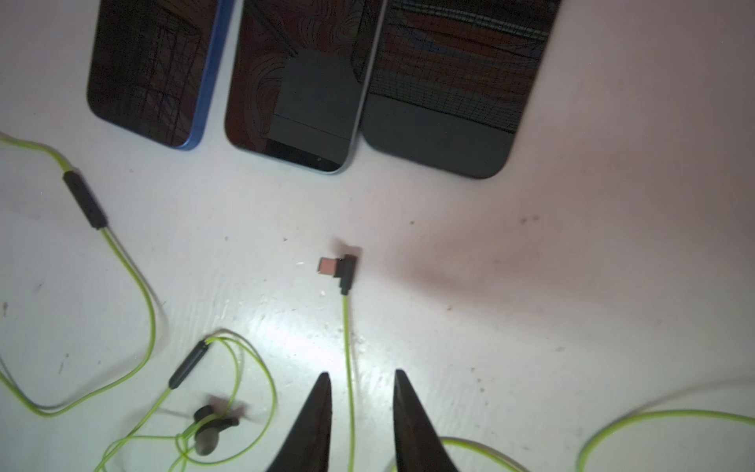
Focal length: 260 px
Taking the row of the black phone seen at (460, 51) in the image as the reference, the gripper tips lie below it.
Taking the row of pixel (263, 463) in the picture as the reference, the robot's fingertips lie above it.
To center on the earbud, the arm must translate left.
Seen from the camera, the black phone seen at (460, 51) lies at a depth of 0.123 m.
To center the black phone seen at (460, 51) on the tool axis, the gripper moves 0.043 m to the right and 0.105 m up.
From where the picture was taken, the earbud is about 0.151 m away.
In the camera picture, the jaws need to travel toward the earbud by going down.
